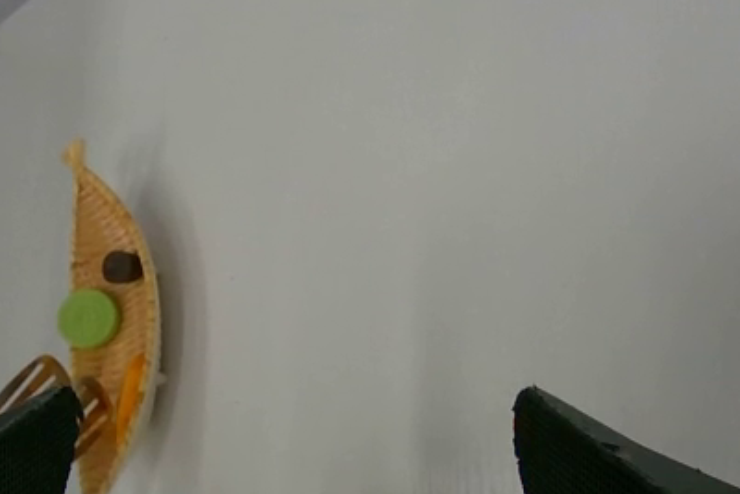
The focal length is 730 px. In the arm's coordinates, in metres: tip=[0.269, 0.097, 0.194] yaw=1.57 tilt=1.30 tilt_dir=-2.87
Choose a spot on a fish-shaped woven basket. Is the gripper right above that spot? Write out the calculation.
Fish-shaped woven basket: pixel (97, 217)
Where the gripper would land: (634, 461)
Error right in the image: about -0.351 m
Error up in the image: about 0.200 m
Image right, in the arm's axes = (cos(yaw), sin(yaw)) = (cos(1.57), sin(1.57)) = (0.001, 1.000)
Image up, in the arm's axes = (-sin(yaw), cos(yaw)) = (-1.000, 0.001)
Move = error right * image right + error up * image up = -0.351 * (0.001, 1.000) + 0.200 * (-1.000, 0.001) = (-0.200, -0.351) m
New position = tip + move = (0.269, 0.097) + (-0.200, -0.351) = (0.069, -0.254) m
Distance to move = sqrt((-0.200)^2 + (-0.351)^2) = 0.404 m
Lined up (within 0.02 m)? 0.404 >= 0.02, so no
